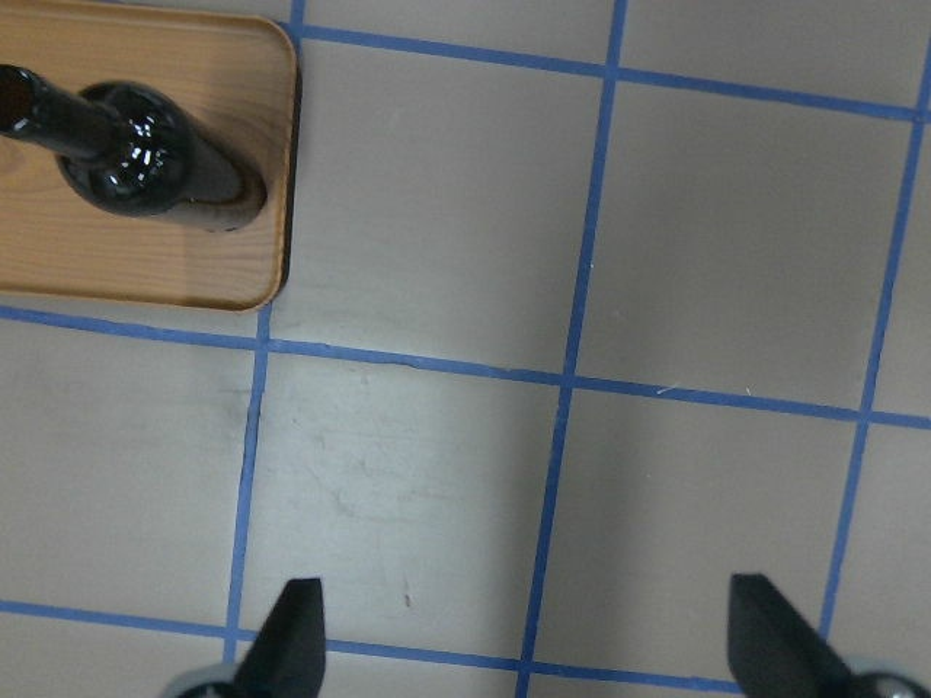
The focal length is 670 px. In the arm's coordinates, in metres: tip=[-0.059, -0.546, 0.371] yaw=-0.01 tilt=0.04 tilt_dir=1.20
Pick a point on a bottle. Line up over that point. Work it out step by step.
Bottle: pixel (133, 153)
Where the gripper would land: (479, 389)
Offset right in the picture ≈ -0.176 m
Offset up in the picture ≈ 0.144 m
Picture right, in the arm's axes = (cos(yaw), sin(yaw)) = (cos(-0.01), sin(-0.01)) = (1.000, -0.010)
Picture up, in the arm's axes = (-sin(yaw), cos(yaw)) = (0.010, 1.000)
Move = offset right × picture right + offset up × picture up = -0.176 × (1.000, -0.010) + 0.144 × (0.010, 1.000) = (-0.175, 0.146) m
New position = tip + move = (-0.059, -0.546) + (-0.175, 0.146) = (-0.234, -0.400) m
Length of the move = √((-0.175)² + 0.146²) = 0.228 m
Lined up before moving (within 0.02 m)? 0.228 ≥ 0.02, so no
